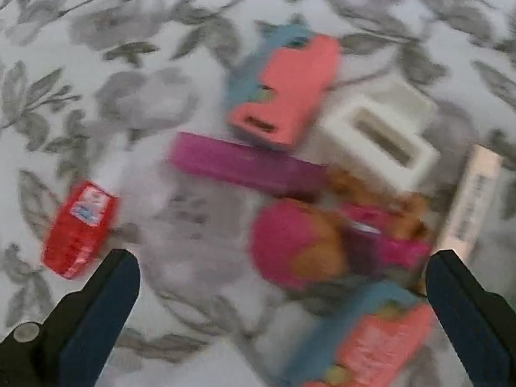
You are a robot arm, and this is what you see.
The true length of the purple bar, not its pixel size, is 8.3cm.
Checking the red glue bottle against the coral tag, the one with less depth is the coral tag.
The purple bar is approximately 2.1cm in width.
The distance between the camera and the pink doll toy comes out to 14.9cm.
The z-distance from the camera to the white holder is 17.9cm.
